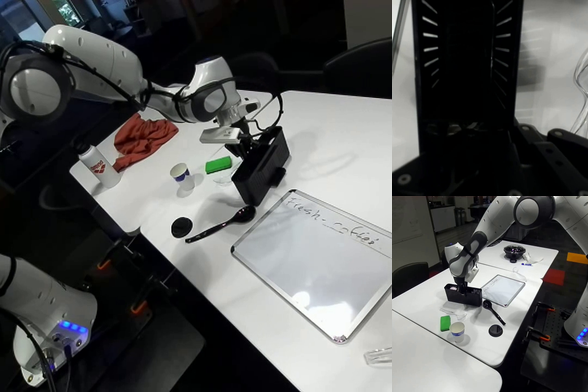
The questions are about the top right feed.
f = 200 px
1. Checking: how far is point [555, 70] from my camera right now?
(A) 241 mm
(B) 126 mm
A
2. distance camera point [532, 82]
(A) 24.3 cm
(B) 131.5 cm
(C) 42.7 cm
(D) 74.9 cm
A
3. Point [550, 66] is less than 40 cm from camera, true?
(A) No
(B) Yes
B
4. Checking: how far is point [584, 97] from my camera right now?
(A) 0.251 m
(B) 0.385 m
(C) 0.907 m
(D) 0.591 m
A
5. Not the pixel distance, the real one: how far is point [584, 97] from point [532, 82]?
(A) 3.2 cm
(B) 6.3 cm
B
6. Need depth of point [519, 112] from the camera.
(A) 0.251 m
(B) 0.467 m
A
